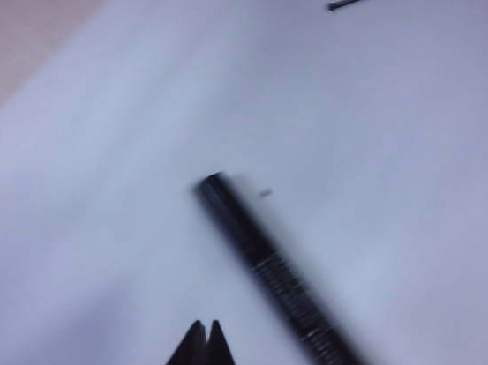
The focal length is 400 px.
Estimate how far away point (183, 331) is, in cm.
17.6
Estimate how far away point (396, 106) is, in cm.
20.3
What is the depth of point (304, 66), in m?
0.211
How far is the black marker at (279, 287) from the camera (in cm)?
16.8
